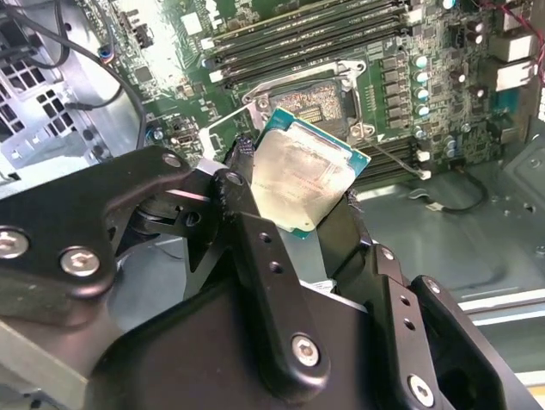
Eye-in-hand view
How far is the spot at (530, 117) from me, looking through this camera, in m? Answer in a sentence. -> The z-distance from the camera to the spot at (530, 117) is 0.259 metres.
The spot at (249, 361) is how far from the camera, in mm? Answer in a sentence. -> Looking through the camera, the spot at (249, 361) is about 62 millimetres away.
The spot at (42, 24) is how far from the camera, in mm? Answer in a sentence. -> Along the camera's viewing axis, the spot at (42, 24) is 249 millimetres out.
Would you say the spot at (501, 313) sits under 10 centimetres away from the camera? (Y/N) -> N
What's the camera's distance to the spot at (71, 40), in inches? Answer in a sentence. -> The distance from the camera to the spot at (71, 40) is 10.7 inches.
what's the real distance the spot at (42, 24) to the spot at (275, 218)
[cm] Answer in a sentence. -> The actual distance between the spot at (42, 24) and the spot at (275, 218) is close to 24.1 centimetres.
